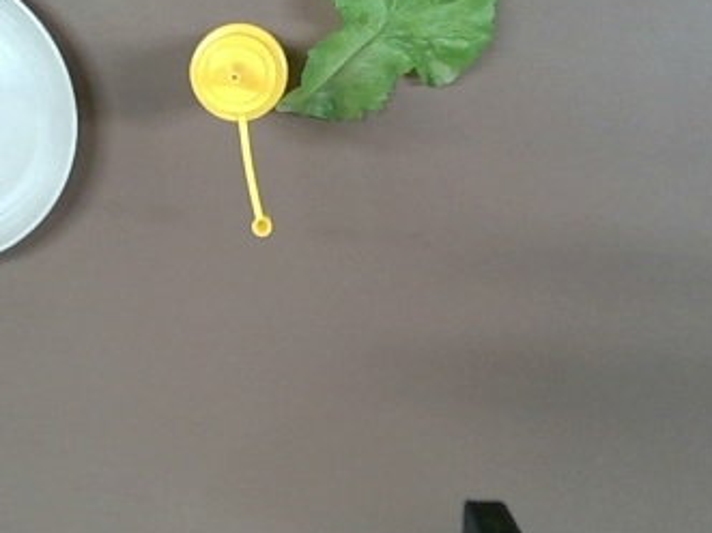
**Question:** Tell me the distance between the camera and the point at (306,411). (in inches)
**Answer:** Approx. 24 inches

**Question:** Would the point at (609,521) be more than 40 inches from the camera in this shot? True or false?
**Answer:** False

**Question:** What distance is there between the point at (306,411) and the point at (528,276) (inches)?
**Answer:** Approx. 7 inches

